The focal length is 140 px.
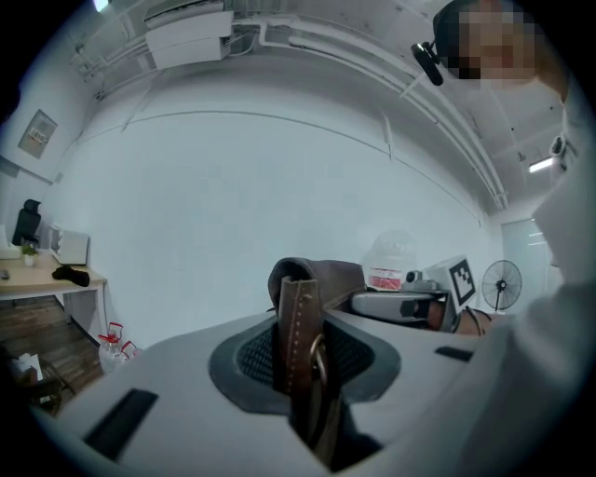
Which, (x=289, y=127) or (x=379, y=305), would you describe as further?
(x=289, y=127)

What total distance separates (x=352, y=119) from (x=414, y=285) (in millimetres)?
1450

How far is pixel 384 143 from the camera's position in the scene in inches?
40.85

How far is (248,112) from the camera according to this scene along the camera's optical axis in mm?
832

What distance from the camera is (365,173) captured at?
3.074ft

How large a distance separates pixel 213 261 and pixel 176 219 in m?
0.345

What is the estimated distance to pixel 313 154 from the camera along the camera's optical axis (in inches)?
34.35

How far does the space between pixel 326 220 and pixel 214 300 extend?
0.772m

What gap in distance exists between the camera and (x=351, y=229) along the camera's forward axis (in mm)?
849

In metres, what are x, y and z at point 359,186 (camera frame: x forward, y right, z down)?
(0.908, 0.421, -0.361)

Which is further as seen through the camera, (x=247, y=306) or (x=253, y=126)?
(x=253, y=126)

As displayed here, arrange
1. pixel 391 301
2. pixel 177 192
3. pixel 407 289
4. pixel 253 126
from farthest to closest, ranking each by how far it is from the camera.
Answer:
pixel 253 126
pixel 177 192
pixel 407 289
pixel 391 301

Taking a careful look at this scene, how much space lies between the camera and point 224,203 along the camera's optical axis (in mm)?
723

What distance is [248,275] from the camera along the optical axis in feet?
2.289

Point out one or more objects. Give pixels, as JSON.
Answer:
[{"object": "stitched brown strap", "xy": [299, 327]}]

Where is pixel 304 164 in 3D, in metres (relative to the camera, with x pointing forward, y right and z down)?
(0.848, 0.027, -0.479)

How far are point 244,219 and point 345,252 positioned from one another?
24.07 inches

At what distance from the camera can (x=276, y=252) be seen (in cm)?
74.3
